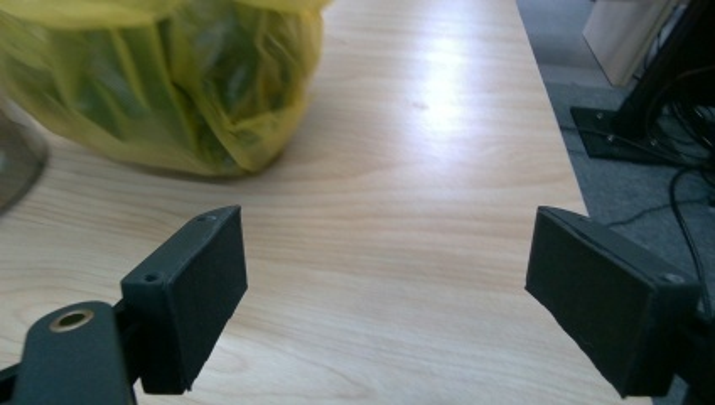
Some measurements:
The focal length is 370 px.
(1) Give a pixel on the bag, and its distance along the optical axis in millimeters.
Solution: (167, 83), 147 mm
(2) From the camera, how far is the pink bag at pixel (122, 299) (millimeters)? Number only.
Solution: not in view
